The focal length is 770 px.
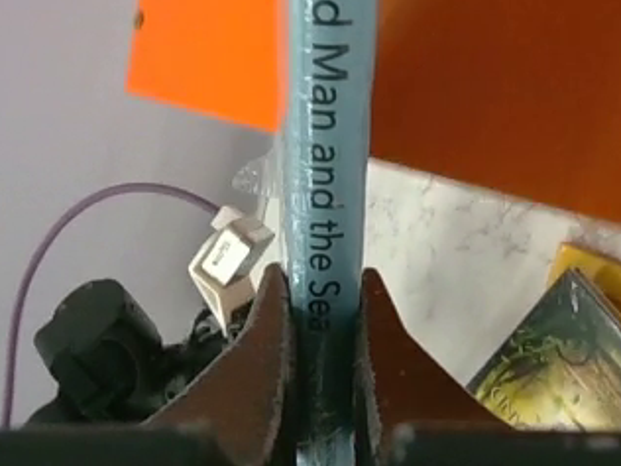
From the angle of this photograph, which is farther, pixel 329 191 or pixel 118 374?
pixel 118 374

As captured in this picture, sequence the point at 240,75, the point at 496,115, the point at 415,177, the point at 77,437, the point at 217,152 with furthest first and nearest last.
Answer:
the point at 217,152
the point at 415,177
the point at 240,75
the point at 496,115
the point at 77,437

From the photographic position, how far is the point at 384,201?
739mm

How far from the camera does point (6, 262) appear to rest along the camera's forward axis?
0.820 metres

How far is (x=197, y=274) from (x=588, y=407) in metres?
0.273

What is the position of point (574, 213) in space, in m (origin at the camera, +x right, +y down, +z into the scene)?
(0.065, -0.005, 0.185)

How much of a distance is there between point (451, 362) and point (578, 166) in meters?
0.509

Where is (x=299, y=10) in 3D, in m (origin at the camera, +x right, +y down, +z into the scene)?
(-0.001, -0.026, 0.088)

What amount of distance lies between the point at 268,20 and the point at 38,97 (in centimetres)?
55.0

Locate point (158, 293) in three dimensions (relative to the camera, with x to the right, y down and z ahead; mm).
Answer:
(-184, 73, 952)

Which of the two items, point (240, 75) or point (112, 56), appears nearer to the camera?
point (240, 75)

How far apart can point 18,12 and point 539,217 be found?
0.518m

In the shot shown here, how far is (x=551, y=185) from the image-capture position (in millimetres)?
189

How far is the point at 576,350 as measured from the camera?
1.693ft

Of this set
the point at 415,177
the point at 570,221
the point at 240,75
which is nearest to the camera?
the point at 240,75

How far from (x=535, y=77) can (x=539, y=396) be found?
0.394m

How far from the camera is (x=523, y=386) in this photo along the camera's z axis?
0.550 metres

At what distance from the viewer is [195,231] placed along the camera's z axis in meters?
0.948

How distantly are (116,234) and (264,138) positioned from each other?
0.202 metres

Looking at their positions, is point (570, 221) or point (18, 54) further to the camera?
point (18, 54)

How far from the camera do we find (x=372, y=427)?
0.080m

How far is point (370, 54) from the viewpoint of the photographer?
3.63 inches

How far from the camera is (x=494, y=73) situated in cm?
20.1
